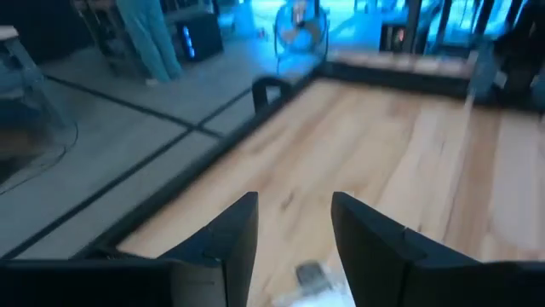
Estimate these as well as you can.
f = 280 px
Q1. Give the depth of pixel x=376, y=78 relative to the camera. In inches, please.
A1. In camera coordinates, pixel x=376, y=78 has a depth of 22.9 in.

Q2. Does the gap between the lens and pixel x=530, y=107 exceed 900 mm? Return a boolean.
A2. False

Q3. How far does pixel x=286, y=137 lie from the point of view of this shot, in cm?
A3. From where the picture was taken, pixel x=286, y=137 is about 48.1 cm away.

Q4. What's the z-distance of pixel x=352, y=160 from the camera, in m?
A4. Pixel x=352, y=160 lies at roughly 0.412 m from the camera.

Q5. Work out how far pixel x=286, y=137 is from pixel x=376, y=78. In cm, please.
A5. Taking depth into account, pixel x=286, y=137 and pixel x=376, y=78 are 25.7 cm apart.

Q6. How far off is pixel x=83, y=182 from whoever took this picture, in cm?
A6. Pixel x=83, y=182 sits 187.9 cm from the camera.

